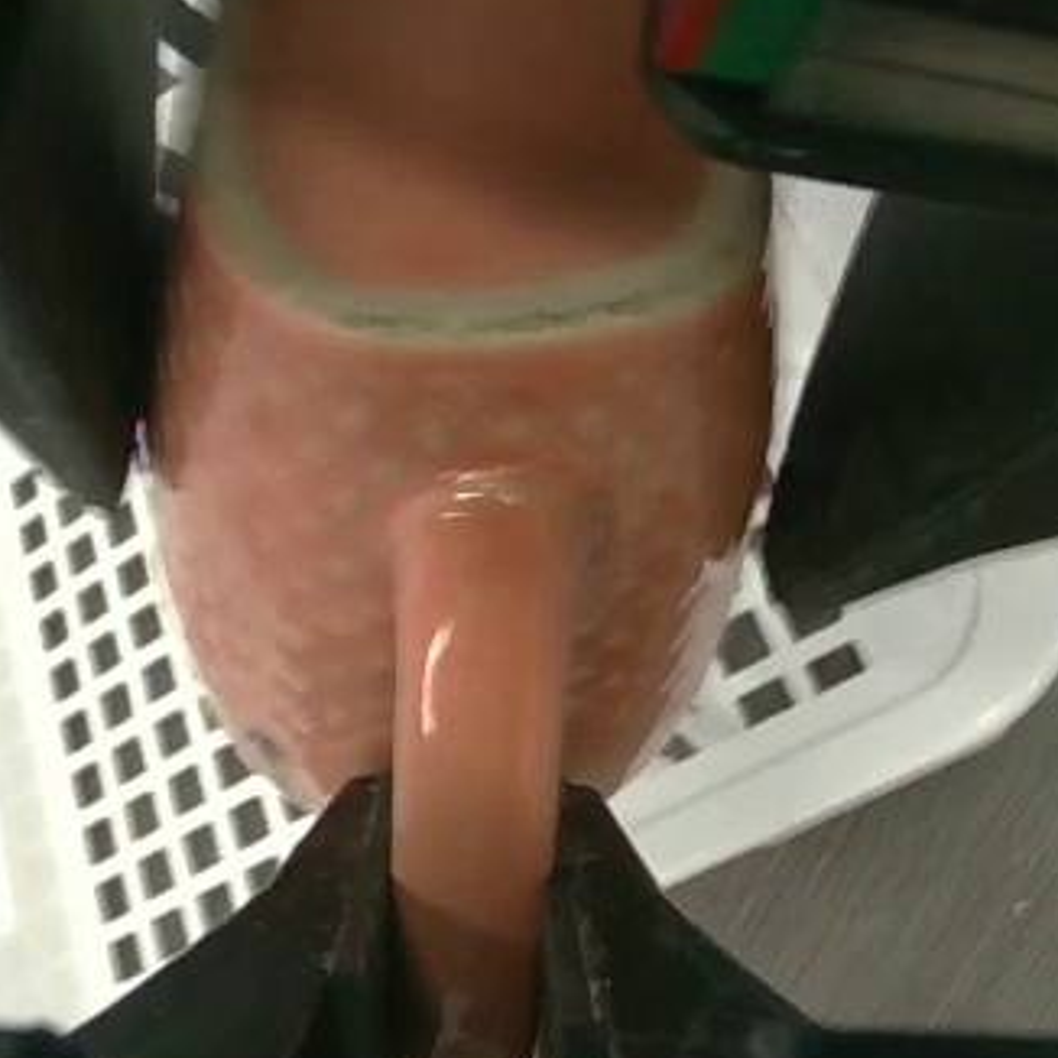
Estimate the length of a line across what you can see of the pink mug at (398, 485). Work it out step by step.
True size ~ 5.1 cm
Edges: (150, 454), (746, 530)
Size in the image = sqrt((746 - 150)**2 + (530 - 454)**2) = 601 px
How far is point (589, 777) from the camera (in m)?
0.140
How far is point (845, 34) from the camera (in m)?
0.057
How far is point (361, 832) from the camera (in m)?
0.124
